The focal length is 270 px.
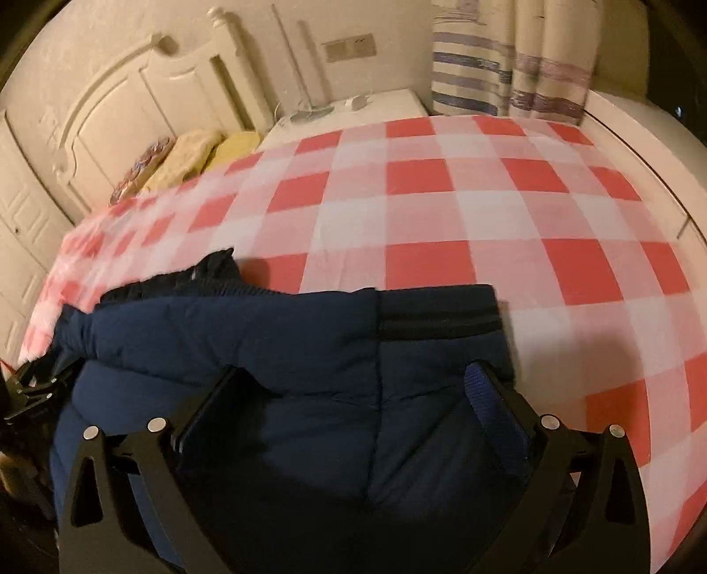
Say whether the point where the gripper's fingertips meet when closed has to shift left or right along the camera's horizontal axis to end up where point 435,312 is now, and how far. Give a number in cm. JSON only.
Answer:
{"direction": "right", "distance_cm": 3.6}

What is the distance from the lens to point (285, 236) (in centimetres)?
21.8

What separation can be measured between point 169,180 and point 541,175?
94.8cm

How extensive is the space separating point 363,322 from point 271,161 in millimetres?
283

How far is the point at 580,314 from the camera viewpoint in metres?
0.123

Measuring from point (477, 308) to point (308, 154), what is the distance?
10.55 inches

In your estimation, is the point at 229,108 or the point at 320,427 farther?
the point at 229,108

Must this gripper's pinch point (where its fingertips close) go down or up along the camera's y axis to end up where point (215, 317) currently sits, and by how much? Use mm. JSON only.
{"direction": "up", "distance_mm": 24}

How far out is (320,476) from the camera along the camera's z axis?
9.5cm

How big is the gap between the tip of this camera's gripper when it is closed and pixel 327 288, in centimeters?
6.5

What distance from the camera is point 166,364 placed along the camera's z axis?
124 mm

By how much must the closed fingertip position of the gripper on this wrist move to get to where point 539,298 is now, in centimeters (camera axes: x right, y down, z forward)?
(11.0, -3.3, 0.8)

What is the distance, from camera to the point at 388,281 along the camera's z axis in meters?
0.169

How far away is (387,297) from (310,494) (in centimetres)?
9.6

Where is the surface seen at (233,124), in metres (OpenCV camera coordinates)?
(-0.479, -0.661, 0.847)

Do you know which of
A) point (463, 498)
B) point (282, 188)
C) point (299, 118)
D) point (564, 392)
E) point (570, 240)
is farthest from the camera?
point (299, 118)

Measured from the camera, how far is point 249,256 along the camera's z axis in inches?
8.45

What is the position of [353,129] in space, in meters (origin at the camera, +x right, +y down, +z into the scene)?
(-0.002, -0.209, 0.307)

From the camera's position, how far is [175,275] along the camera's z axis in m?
0.202

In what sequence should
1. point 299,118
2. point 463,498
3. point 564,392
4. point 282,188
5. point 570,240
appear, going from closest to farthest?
point 463,498 < point 564,392 < point 570,240 < point 282,188 < point 299,118

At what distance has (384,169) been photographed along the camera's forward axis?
238 millimetres

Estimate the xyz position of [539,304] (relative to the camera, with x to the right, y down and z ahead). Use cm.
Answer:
(10.9, 0.7, 13.5)

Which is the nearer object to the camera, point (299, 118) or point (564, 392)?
point (564, 392)

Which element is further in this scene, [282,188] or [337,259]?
[282,188]

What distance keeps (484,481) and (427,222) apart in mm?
167

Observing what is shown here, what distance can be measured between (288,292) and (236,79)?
3.237ft

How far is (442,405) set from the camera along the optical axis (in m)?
0.109
